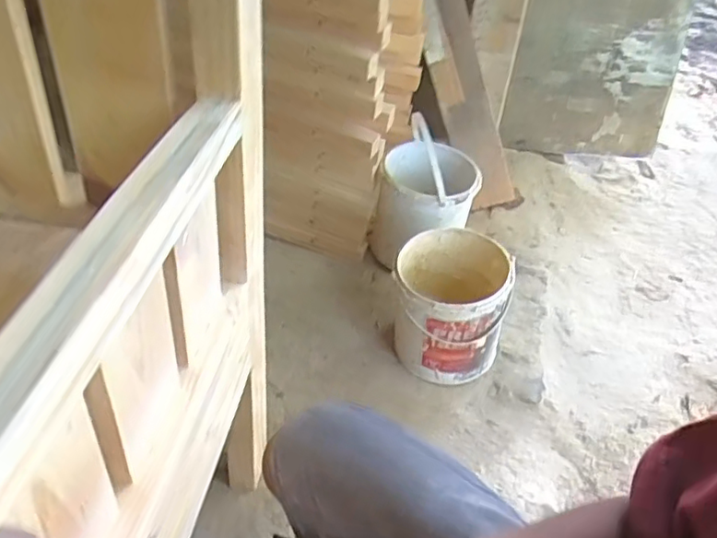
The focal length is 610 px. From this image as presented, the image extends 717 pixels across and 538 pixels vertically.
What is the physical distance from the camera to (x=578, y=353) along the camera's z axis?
1094 mm

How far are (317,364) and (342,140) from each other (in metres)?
0.39

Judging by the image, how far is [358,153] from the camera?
106.9 centimetres

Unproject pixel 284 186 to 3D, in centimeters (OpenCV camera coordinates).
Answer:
(-14.6, -16.3, 121.0)

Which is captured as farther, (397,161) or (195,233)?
(397,161)

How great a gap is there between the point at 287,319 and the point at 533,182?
2.225ft

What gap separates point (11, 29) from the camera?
475mm

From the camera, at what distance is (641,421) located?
41.15 inches

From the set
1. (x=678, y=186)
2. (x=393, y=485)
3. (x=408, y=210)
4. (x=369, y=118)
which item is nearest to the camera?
(x=393, y=485)

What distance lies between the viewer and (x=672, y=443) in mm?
343

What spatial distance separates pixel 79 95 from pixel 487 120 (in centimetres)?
94.9

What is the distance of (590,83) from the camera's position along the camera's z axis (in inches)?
54.07

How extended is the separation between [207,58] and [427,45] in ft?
2.71

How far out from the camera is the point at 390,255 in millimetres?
1253

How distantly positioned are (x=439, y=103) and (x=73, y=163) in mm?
896

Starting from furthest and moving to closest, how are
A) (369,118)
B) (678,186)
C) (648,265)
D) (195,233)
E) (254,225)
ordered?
1. (678,186)
2. (648,265)
3. (369,118)
4. (254,225)
5. (195,233)

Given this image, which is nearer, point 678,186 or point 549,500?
point 549,500

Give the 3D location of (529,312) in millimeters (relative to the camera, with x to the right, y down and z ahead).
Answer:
(311, 80, 1116)

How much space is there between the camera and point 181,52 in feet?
1.53

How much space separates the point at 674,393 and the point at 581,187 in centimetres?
55.7

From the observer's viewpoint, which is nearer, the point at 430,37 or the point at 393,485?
the point at 393,485

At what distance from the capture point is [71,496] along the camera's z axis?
340 mm

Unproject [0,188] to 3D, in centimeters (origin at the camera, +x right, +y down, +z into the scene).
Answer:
(-33.4, -7.5, 57.3)
